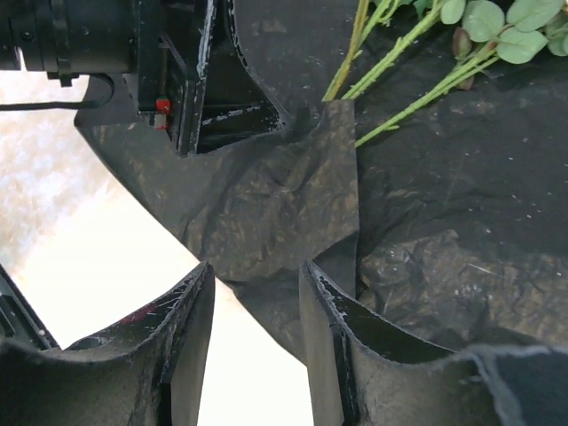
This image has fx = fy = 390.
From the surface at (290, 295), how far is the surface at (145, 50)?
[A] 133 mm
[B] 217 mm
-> B
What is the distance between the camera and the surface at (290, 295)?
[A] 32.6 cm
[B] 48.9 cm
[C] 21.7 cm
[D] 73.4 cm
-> A
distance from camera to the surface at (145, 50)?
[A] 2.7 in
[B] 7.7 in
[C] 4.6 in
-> B
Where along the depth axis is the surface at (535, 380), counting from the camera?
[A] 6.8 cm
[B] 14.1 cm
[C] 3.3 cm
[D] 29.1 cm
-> C
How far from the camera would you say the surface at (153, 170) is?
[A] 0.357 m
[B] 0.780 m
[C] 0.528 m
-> A
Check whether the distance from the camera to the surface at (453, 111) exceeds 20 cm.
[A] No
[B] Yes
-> B
